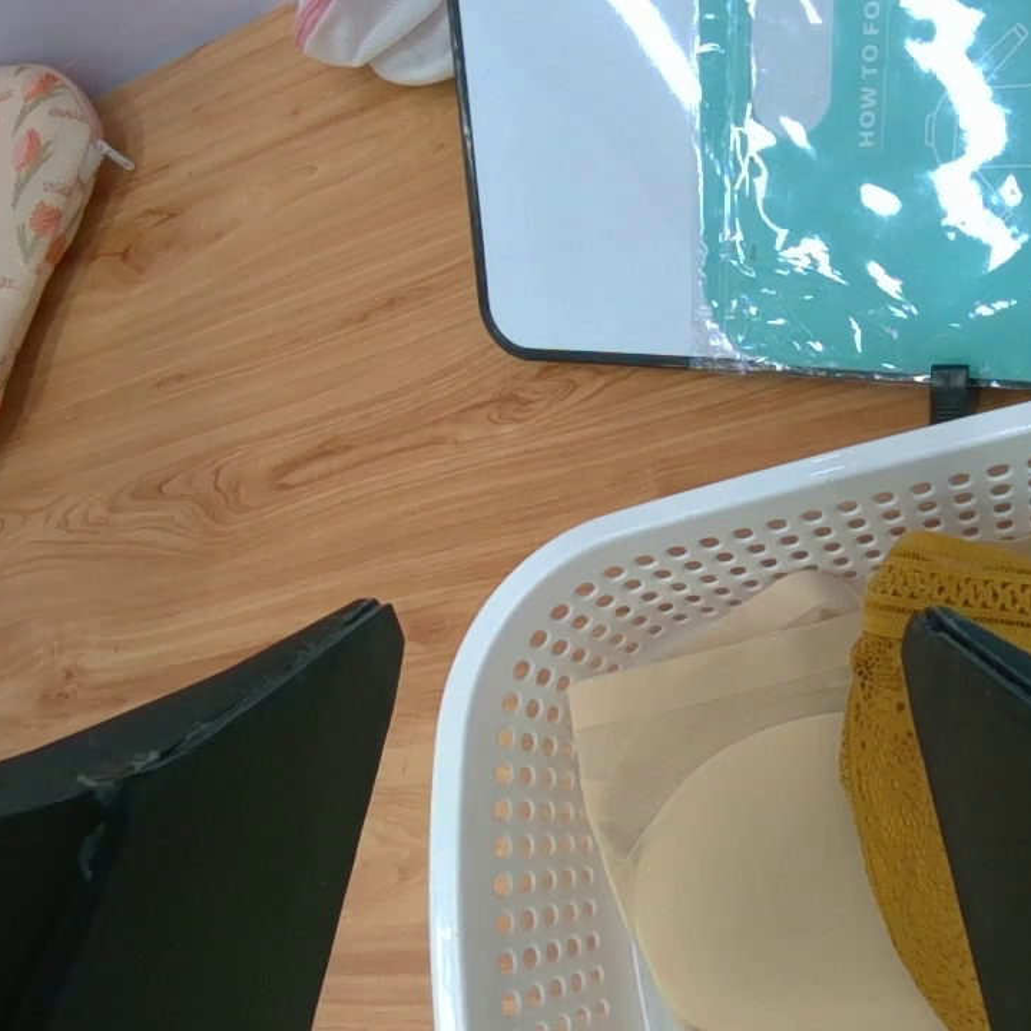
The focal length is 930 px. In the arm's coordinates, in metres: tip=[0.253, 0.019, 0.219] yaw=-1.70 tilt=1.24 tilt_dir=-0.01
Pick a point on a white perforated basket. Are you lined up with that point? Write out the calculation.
White perforated basket: pixel (503, 709)
Spot straight below the gripper: (833, 727)
Offset right in the image: about -0.104 m
Offset up in the image: about 0.007 m
Image right, in the arm's axes = (cos(yaw), sin(yaw)) = (cos(-1.70), sin(-1.70)) = (-0.129, -0.992)
Image up, in the arm's axes = (-sin(yaw), cos(yaw)) = (0.992, -0.129)
Move = offset right * image right + offset up * image up = -0.104 * (-0.129, -0.992) + 0.007 * (0.992, -0.129) = (0.020, 0.102) m
Goal = tip + move = (0.253, 0.019) + (0.020, 0.102) = (0.273, 0.121) m
Distance to move = sqrt(0.020^2 + 0.102^2) = 0.104 m
Lined up (within 0.02 m)? 0.104 >= 0.02, so no
